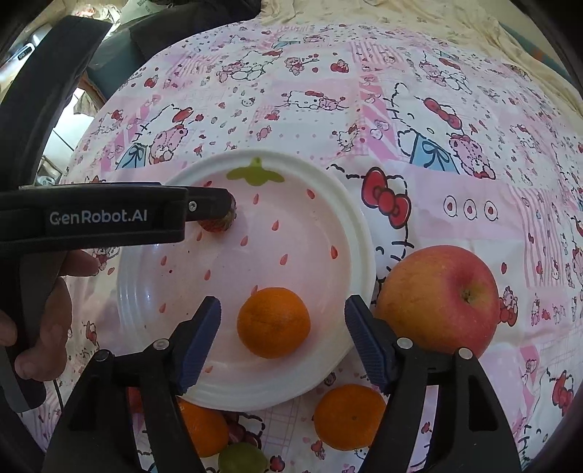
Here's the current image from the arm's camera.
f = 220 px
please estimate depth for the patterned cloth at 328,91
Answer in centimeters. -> I'd estimate 22.1 centimeters.
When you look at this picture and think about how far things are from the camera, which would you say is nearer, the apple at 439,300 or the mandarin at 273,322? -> The closer one is the apple.
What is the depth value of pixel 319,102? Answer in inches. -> Depth: 8.4 inches.
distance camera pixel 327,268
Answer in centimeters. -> About 15.2 centimeters.
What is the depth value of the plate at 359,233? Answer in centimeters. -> Estimated at 14.1 centimeters.
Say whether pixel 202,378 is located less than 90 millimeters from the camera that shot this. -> no
